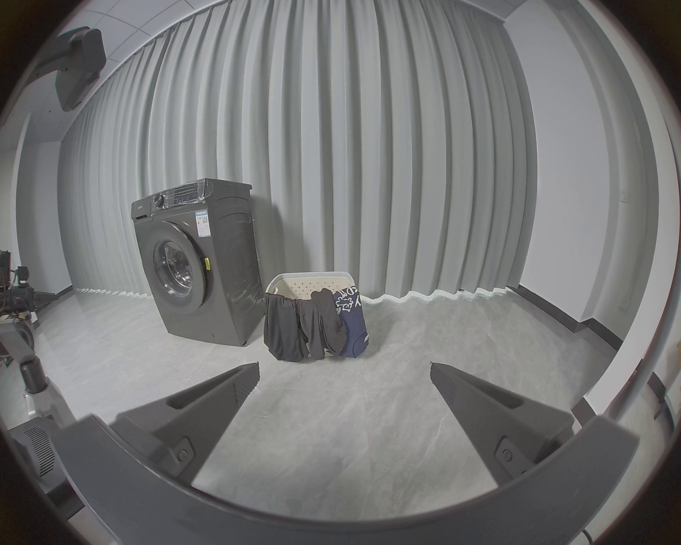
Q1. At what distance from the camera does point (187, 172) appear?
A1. 102 cm

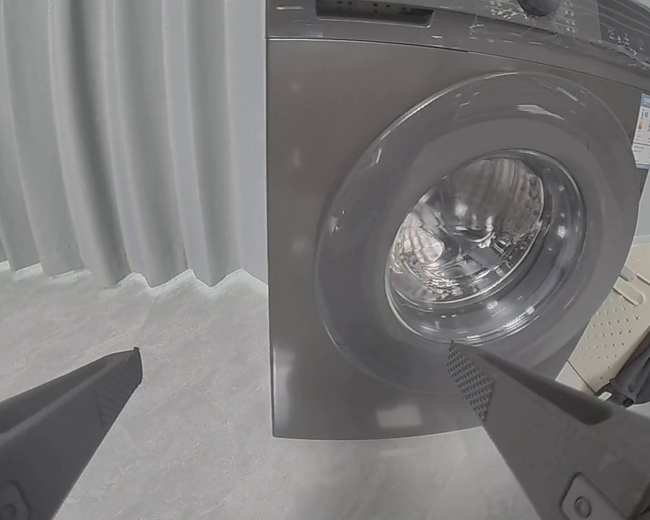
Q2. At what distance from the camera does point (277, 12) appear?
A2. 26 cm

